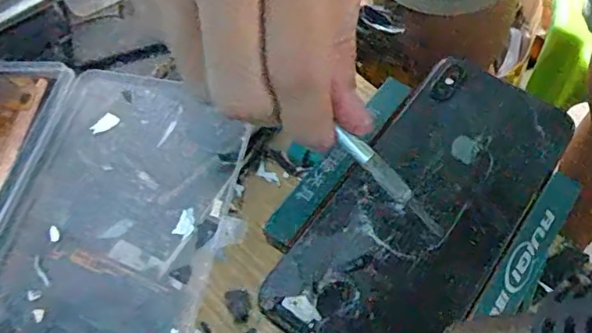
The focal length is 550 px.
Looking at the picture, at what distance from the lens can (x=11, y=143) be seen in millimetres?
324

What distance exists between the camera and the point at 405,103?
10.24 inches

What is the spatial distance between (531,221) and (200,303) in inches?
6.85

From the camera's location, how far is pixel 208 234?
0.946 ft

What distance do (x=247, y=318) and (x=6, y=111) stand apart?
0.172 metres

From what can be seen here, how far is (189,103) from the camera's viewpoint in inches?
13.73

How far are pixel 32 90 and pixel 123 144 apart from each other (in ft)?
0.184

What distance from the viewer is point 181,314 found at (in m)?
0.302

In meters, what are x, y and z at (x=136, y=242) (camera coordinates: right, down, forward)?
(-0.082, 0.040, 0.318)

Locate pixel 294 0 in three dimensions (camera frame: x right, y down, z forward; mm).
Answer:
(0, -55, 183)

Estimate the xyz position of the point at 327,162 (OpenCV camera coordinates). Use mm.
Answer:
(15, -2, 251)

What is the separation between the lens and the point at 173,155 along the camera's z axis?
13.15 inches

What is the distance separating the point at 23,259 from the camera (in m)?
0.302

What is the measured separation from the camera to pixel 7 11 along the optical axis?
0.366m

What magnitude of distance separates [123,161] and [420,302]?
0.185 meters

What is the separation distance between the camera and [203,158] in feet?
1.080

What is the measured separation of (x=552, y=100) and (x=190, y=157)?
2.007ft

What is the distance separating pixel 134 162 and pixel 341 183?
140 mm
